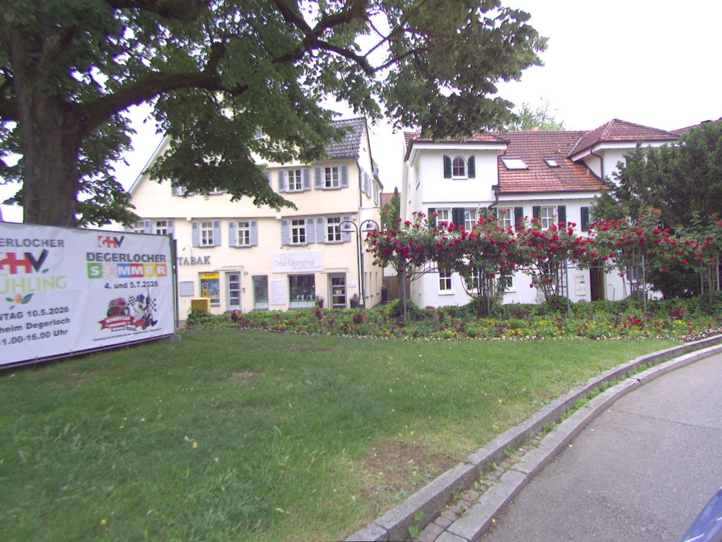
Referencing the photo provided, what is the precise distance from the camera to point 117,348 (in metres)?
7.58

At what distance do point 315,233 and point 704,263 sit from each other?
1542 centimetres

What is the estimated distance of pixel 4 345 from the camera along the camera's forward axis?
5840 mm

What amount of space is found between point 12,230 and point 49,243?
480mm

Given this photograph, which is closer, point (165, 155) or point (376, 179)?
point (165, 155)

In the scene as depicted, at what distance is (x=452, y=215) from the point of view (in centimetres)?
2102

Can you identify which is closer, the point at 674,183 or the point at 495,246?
the point at 495,246

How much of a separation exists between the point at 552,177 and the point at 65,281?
22191 mm

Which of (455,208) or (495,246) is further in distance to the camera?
(455,208)

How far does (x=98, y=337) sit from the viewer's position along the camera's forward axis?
23.1 feet

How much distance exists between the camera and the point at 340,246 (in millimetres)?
21777

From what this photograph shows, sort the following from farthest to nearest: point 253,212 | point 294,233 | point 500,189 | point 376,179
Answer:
point 376,179 → point 294,233 → point 253,212 → point 500,189

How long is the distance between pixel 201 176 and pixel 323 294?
39.0 ft

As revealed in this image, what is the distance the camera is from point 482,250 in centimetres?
1214

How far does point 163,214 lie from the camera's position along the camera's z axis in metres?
23.3

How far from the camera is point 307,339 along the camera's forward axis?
8791mm

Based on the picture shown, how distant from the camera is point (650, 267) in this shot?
14.3 meters

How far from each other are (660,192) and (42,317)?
51.6ft

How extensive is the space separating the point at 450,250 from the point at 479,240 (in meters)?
0.82

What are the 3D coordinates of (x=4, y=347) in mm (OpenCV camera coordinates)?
(-4483, 923, 5806)

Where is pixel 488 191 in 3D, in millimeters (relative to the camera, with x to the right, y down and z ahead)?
(6099, -3642, 21077)

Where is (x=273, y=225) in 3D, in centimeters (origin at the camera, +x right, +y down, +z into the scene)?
(-432, -218, 2236)

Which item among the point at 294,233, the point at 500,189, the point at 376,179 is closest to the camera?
the point at 500,189
